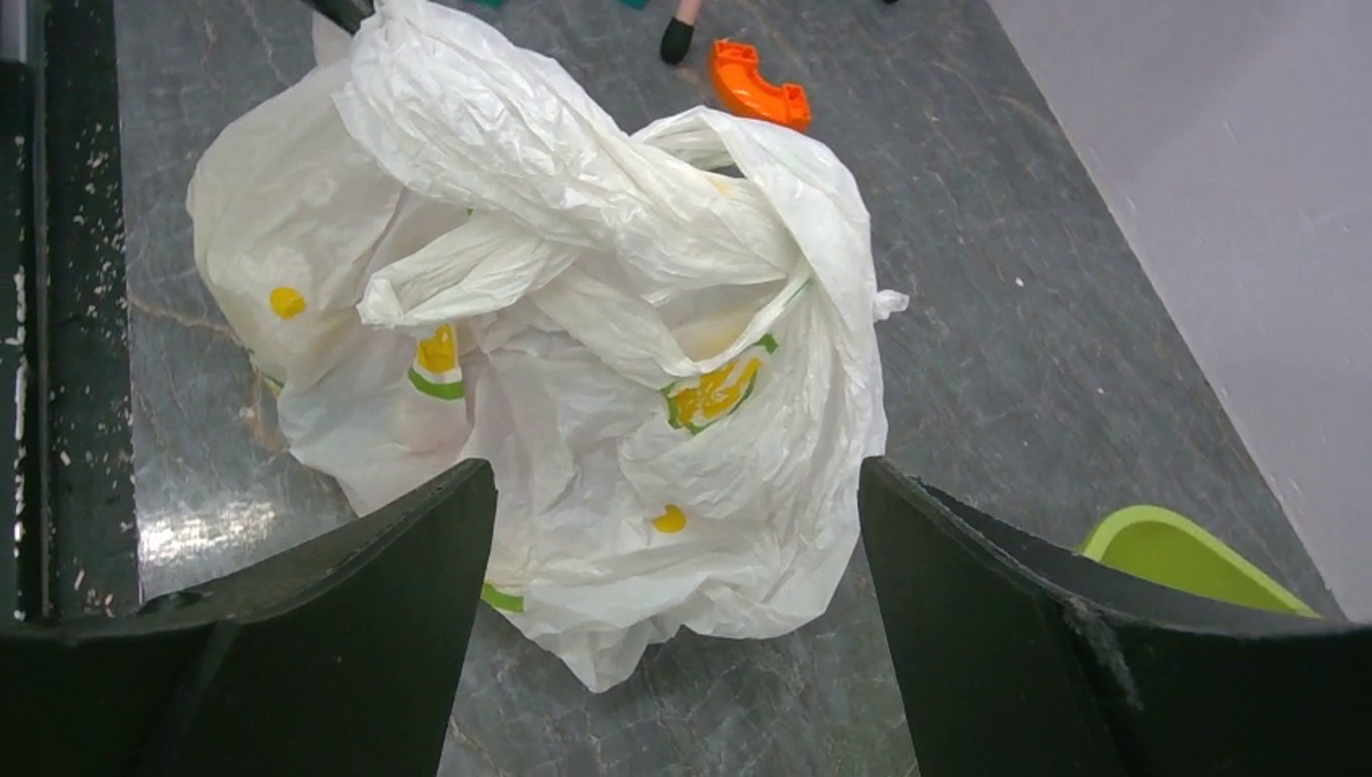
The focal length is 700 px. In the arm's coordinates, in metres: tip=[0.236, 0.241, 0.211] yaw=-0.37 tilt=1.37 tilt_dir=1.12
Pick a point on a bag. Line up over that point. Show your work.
Bag: at (649, 287)
Going straight down, the gripper lands at: (570, 576)
Gap right in the image ≈ -0.003 m
Gap up in the image ≈ 0.056 m
Image right, in the arm's axes = (cos(yaw), sin(yaw)) = (cos(-0.37), sin(-0.37)) = (0.932, -0.362)
Image up, in the arm's axes = (-sin(yaw), cos(yaw)) = (0.362, 0.932)
Move = gap right · image right + gap up · image up = -0.003 · (0.932, -0.362) + 0.056 · (0.362, 0.932) = (0.017, 0.053) m
New position = tip + move = (0.236, 0.241) + (0.017, 0.053) = (0.253, 0.294) m
Distance to move = √(0.017² + 0.053²) = 0.056 m
Lined up to begin with (within 0.02 m)? 0.056 ≥ 0.02, so no
